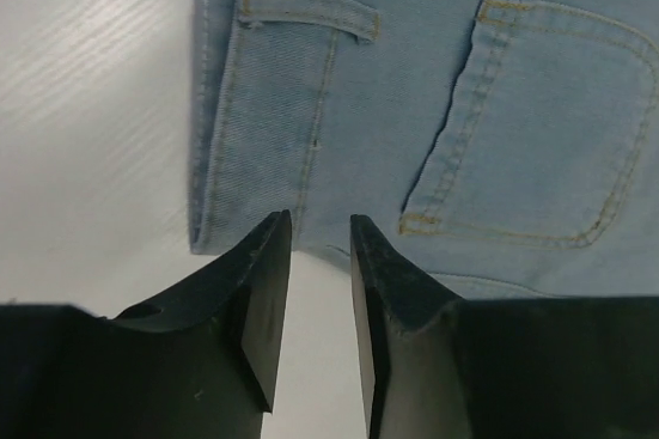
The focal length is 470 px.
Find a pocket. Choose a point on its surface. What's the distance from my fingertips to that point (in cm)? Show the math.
Where the fingertips would meet: pixel (313, 224), depth ≈ 14.9 cm
Pocket: pixel (534, 157), depth ≈ 24.1 cm
Ahead = object depth − fingertip depth = 24.1 − 14.9 = 9.2 cm
Right of the fingertips ≈ 11.1 cm
Down from the fingertips ≈ -2.5 cm
Total distance = √(ahead² + right² + down²) = √(9.2² + 11.1² + (-2.5)²) = 14.6 cm
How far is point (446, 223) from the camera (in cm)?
24.2
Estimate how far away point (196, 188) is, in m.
0.205
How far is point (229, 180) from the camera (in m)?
0.207
